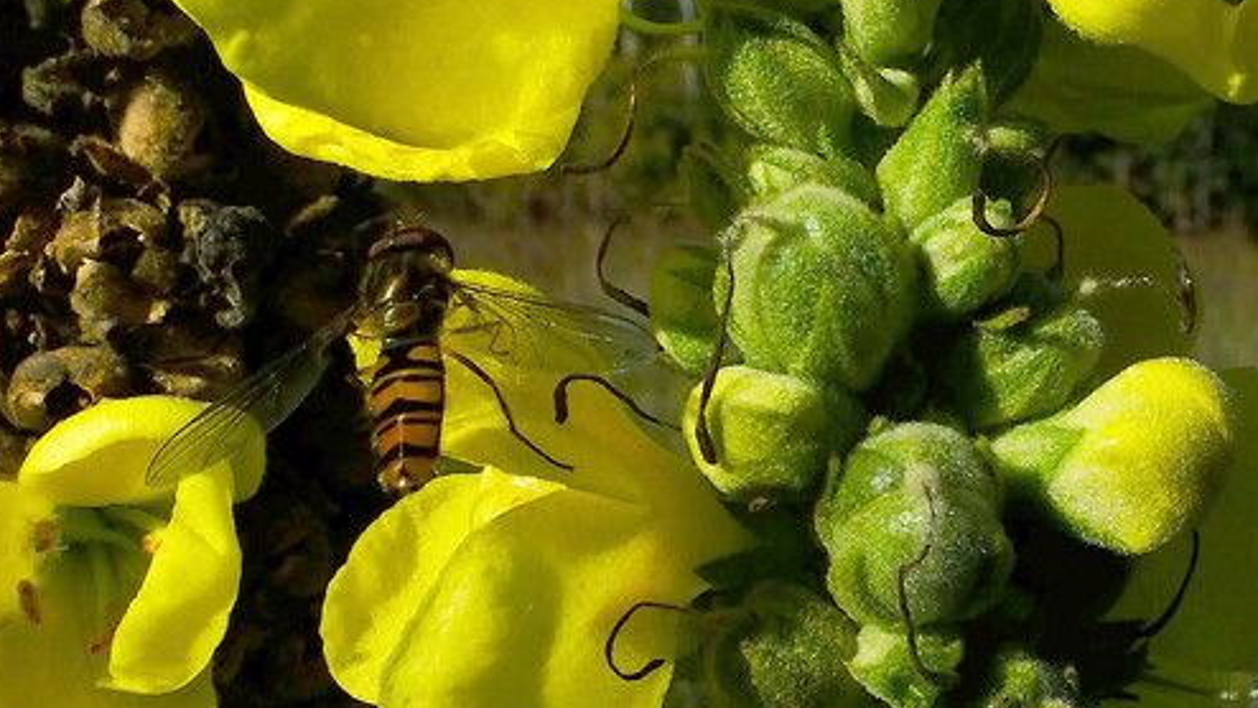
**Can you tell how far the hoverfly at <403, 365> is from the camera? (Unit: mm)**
121mm

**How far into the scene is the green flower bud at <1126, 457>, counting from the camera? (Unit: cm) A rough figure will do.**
11cm

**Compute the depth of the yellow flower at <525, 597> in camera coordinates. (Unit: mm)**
109mm

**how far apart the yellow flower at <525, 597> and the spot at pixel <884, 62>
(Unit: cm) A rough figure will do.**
2cm

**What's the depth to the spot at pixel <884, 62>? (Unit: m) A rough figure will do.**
0.11m

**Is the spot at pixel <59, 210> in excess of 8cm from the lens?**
yep

